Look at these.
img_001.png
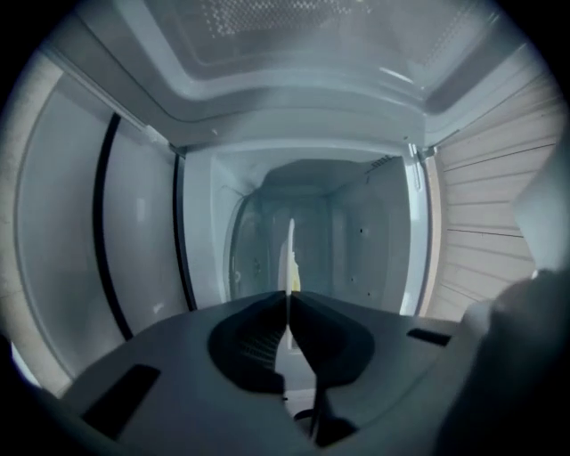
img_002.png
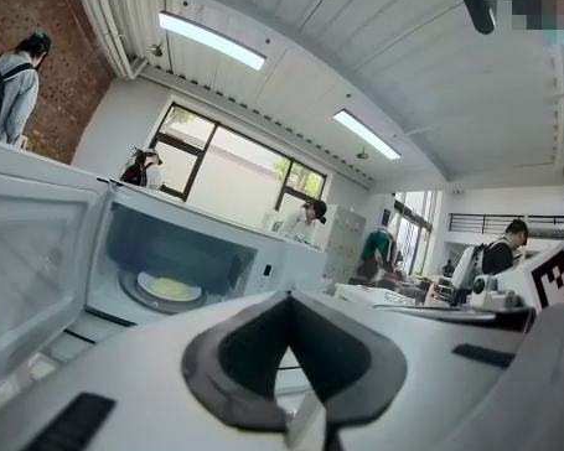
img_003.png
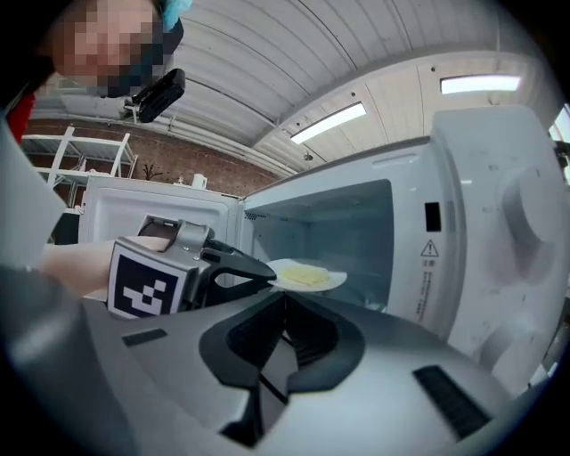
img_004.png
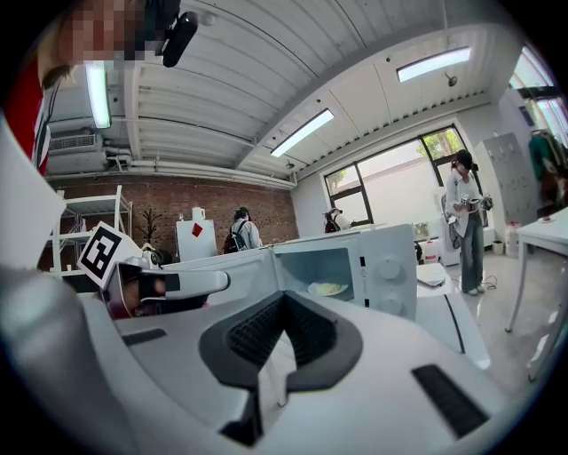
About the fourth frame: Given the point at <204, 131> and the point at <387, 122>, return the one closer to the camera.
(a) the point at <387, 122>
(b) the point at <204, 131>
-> (b) the point at <204, 131>
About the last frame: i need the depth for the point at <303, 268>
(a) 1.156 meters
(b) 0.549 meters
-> (b) 0.549 meters
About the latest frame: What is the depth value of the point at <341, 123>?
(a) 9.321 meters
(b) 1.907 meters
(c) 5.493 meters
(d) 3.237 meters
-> (b) 1.907 meters
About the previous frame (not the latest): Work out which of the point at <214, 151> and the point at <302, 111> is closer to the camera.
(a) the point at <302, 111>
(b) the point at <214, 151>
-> (a) the point at <302, 111>
